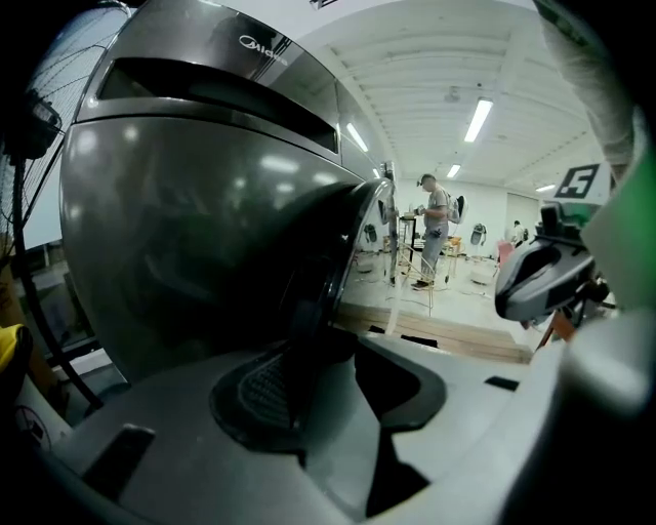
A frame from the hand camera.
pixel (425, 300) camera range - 180.9 cm.
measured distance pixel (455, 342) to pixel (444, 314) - 67.2 cm.
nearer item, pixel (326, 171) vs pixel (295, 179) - Pixel (295, 179).
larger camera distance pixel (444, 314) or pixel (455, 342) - Pixel (444, 314).
